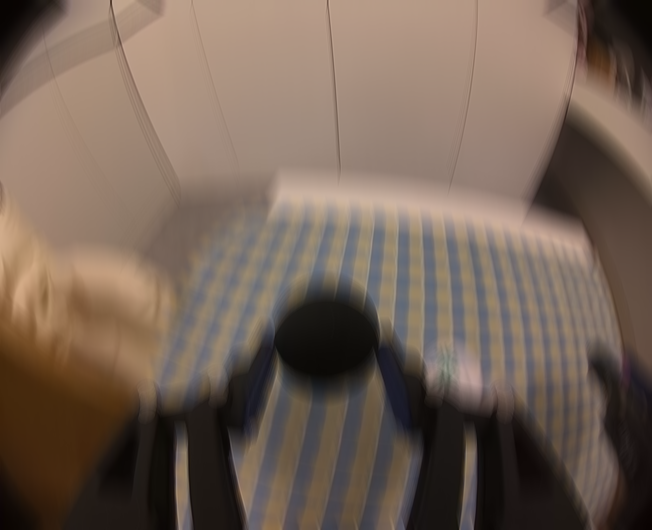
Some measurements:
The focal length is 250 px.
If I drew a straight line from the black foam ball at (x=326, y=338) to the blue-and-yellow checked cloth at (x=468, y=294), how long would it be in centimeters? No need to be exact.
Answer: 19 centimetres.
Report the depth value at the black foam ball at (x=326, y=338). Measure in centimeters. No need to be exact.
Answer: 11 centimetres.
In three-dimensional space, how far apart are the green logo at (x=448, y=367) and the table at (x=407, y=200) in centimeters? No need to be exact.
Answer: 22 centimetres.
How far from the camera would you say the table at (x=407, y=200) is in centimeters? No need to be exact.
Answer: 32 centimetres.
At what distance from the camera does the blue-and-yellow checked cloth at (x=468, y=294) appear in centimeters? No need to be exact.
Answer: 23 centimetres.
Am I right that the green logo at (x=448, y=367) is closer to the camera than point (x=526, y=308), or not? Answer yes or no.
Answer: Yes.
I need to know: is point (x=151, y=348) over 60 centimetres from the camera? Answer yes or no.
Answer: No.
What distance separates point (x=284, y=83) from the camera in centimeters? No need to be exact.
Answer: 69 centimetres.
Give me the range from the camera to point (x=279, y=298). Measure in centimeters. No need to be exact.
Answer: 25 centimetres.
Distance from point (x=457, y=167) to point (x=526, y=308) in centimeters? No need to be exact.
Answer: 87 centimetres.
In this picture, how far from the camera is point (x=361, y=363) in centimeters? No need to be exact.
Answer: 11 centimetres.
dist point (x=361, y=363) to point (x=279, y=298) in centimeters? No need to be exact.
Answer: 15 centimetres.
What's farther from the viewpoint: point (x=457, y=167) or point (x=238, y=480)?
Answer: Point (x=457, y=167).
